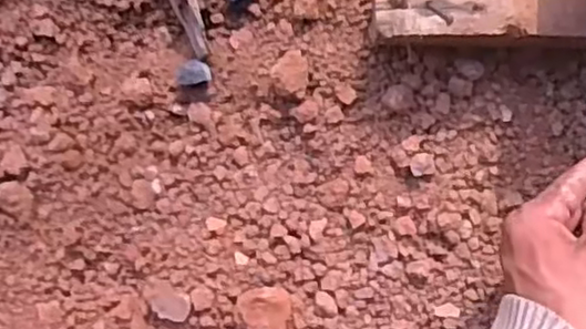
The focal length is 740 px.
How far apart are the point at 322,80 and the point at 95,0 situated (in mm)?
172

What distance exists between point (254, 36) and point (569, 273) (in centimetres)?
27.6

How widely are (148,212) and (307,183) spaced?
11.5cm

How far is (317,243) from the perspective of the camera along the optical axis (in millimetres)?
523

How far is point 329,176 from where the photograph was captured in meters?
0.518

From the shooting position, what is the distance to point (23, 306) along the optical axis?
574mm

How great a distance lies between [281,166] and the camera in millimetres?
525

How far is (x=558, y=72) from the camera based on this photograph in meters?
0.486

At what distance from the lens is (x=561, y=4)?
43.6cm

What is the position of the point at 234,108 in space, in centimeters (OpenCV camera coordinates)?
(-3.9, -4.0, 53.3)

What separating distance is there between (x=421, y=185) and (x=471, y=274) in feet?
0.232

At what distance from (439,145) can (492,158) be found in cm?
3.8

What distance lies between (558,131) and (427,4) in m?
0.133

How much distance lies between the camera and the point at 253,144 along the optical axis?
0.529m

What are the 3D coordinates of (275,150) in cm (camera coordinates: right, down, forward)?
(-1.1, -1.0, 52.4)

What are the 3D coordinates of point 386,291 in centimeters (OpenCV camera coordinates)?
(6.7, 8.9, 51.8)

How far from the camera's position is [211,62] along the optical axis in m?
0.532

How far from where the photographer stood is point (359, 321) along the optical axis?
526 millimetres
